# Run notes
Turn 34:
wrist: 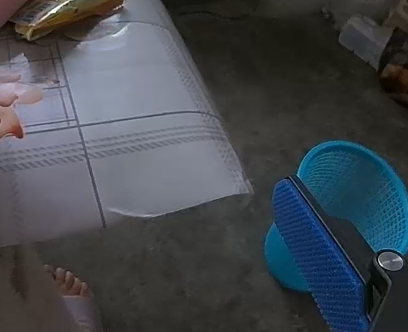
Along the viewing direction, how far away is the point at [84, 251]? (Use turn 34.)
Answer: Roughly 64.4 cm
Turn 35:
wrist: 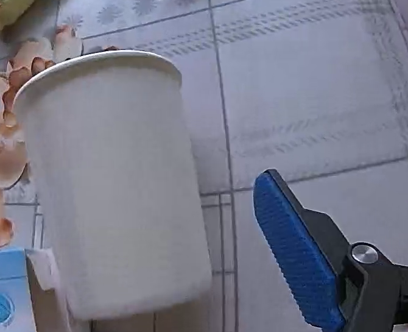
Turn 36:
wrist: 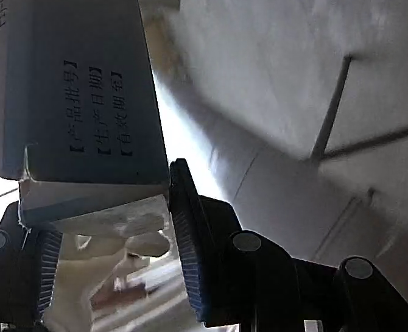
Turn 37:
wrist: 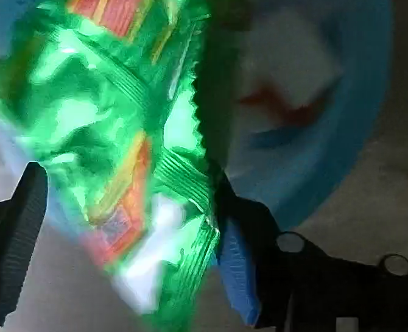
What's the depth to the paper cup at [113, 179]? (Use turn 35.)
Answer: Roughly 11.9 cm
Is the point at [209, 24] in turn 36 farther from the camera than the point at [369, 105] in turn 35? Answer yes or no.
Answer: Yes
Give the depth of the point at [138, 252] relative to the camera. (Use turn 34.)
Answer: Roughly 67.9 cm
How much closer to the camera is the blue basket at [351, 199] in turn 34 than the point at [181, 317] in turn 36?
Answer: 84.7 cm
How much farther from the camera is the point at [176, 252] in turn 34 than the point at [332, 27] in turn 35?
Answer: 52.8 cm
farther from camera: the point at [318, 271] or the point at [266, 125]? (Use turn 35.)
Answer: The point at [266, 125]
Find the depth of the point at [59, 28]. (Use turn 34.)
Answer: Roughly 24.3 cm
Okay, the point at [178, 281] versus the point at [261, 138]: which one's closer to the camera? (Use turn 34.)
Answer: The point at [178, 281]
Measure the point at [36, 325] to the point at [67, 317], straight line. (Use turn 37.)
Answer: Roughly 11.4 cm
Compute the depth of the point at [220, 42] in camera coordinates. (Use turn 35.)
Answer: Roughly 18.7 cm
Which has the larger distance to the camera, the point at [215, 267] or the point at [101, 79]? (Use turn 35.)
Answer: The point at [215, 267]
